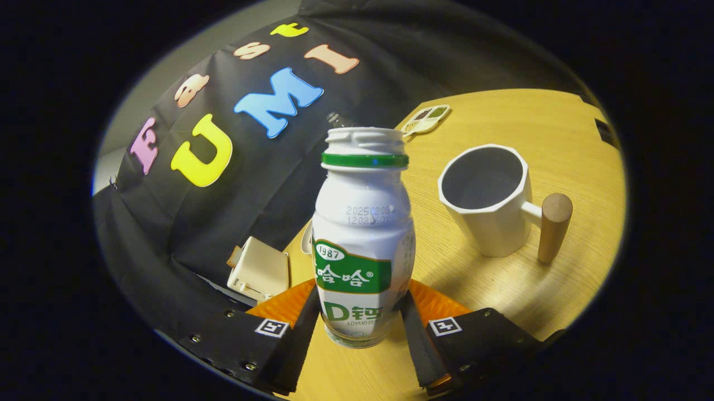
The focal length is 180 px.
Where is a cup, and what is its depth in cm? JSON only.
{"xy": [484, 180], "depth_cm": 15.5}
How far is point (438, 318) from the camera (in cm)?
7.8
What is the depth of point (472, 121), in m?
0.36
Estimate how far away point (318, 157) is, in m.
0.73
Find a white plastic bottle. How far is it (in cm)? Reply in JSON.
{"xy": [363, 223], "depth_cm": 7.5}
